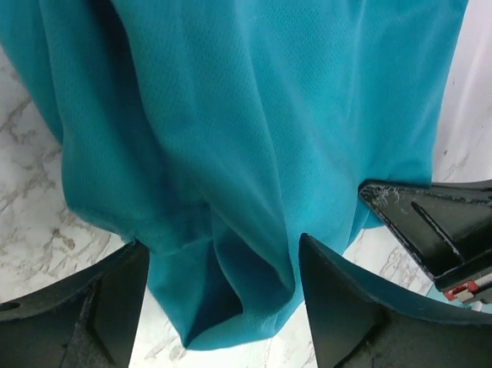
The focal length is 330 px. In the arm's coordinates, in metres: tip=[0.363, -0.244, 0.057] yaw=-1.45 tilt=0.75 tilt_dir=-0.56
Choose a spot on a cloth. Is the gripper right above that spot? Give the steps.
Cloth: at (222, 128)
Where the gripper would land: (221, 244)
Gap right in the picture ~ -0.007 m
Gap up in the picture ~ 0.052 m
Picture right, in the arm's axes = (cos(yaw), sin(yaw)) = (cos(-1.45), sin(-1.45)) = (0.121, -0.993)
Picture up, in the arm's axes = (-sin(yaw), cos(yaw)) = (0.993, 0.121)
Move = gap right * picture right + gap up * picture up = -0.007 * (0.121, -0.993) + 0.052 * (0.993, 0.121) = (0.051, 0.013) m
New position = tip + move = (0.363, -0.244) + (0.051, 0.013) = (0.414, -0.231) m
Length of the move = sqrt(0.051**2 + 0.013**2) = 0.053 m
Lined up (within 0.02 m)? 0.053 >= 0.02, so no
